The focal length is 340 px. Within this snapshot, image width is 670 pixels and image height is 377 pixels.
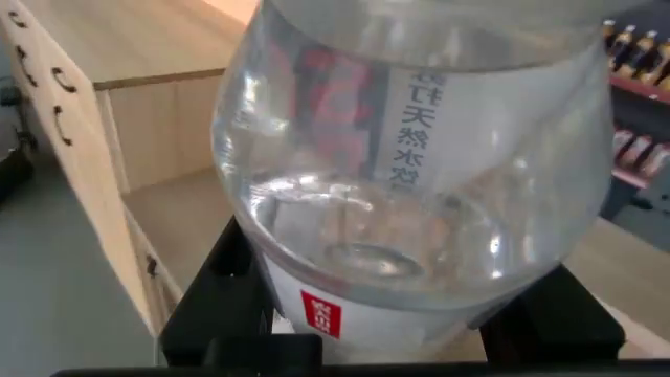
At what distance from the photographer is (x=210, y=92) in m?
0.762
